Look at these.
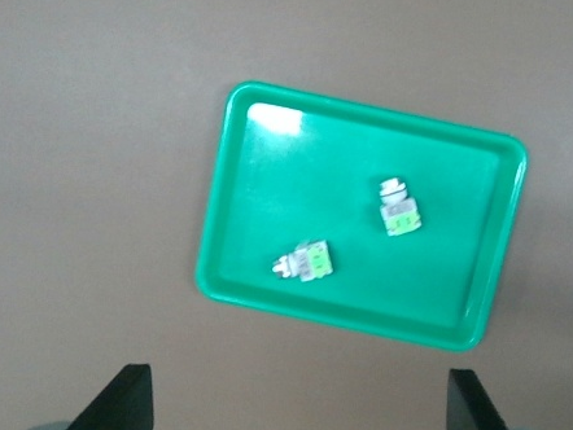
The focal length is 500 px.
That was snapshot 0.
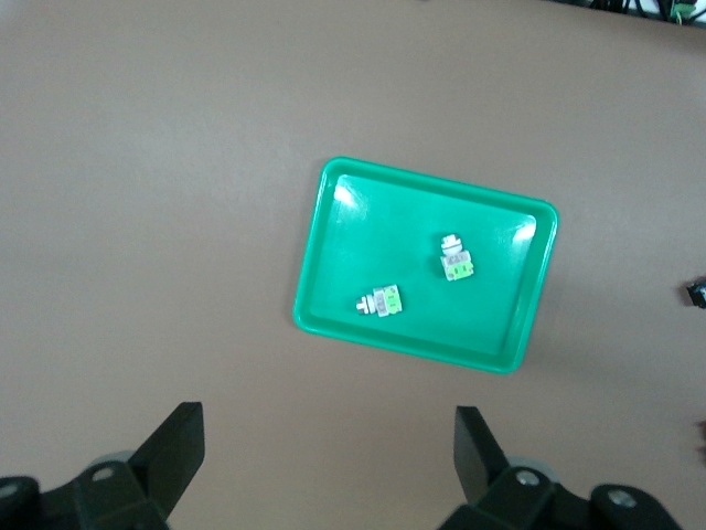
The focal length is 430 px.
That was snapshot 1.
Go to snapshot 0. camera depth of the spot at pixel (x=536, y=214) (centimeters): 56.0
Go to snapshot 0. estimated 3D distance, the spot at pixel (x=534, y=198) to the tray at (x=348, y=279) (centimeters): 23.7
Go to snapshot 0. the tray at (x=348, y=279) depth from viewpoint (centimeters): 59.4
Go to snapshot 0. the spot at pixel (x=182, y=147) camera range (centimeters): 59.4
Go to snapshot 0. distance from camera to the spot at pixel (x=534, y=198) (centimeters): 55.7
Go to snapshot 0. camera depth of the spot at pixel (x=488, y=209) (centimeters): 56.3
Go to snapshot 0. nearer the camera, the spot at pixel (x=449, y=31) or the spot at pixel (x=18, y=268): spot at pixel (x=449, y=31)
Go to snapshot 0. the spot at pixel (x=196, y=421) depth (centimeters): 64.3
